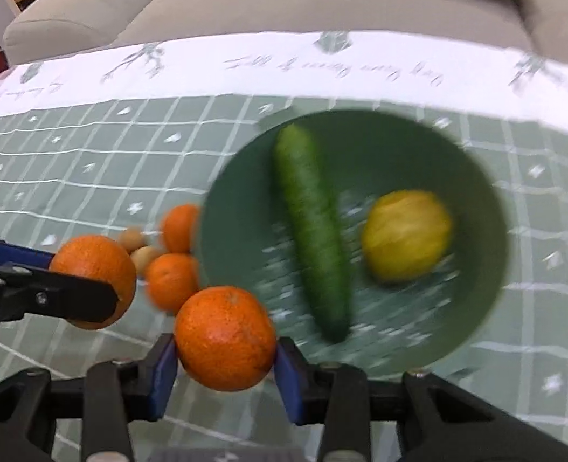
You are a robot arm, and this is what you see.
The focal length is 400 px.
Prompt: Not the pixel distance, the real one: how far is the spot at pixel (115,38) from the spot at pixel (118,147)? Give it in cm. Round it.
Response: 39

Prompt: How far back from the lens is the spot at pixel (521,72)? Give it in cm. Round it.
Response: 42

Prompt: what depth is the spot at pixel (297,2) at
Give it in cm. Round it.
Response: 56

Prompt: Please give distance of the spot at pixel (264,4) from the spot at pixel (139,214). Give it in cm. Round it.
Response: 42

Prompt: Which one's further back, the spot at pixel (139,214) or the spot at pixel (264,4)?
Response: spot at pixel (264,4)

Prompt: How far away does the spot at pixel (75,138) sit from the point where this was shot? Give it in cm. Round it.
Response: 46

